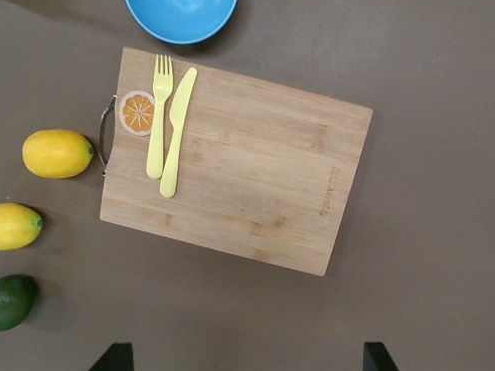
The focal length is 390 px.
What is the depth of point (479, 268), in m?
0.542
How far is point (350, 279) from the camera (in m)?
0.555
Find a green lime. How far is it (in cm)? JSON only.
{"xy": [7, 299], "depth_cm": 53.4}
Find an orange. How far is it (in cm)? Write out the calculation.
Location: (137, 103)
Endpoints: (134, 134), (137, 90)
Span in the image = sqrt((137 - 134)^2 + (134 - 90)^2) = 44 px
Physical span ≈ 5.5 cm
Depth = focal length * physical span / span in the image = 390 * 5.5 / 44 = 48.8 cm
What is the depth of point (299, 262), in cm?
54.3
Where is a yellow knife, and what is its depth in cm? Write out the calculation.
Location: (182, 96)
Endpoints: (164, 197), (186, 73)
Span in the image = sqrt((186 - 164)^2 + (197 - 73)^2) = 126 px
Physical span ≈ 16.5 cm
Depth = focal length * physical span / span in the image = 390 * 16.5 / 126 = 51.1 cm
